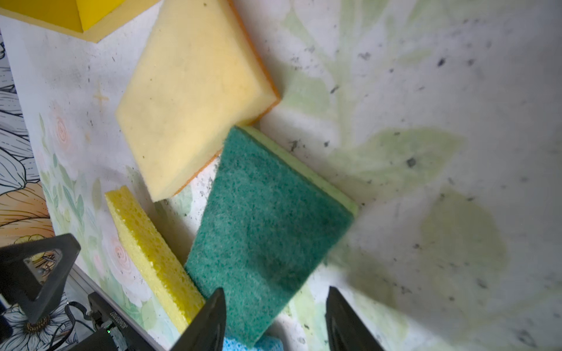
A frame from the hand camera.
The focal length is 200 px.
Question: Would the green sponge at (x=278, y=216) remain out ahead of the end effector after it moves 0.73 cm forward?
Answer: Yes.

Question: how far forward along the approach axis is the yellow sponge at (x=168, y=280) relative to the finger tips
(in cm)
Answer: 3.4 cm.

Question: Camera view: the yellow sponge at (x=168, y=280) left or right of the gripper?
Answer: Left.

Question: How much should the claw move across and up or down to aim at the green sponge at (x=278, y=216), in cm?
Answer: 0.2 cm right; 3.2 cm up.

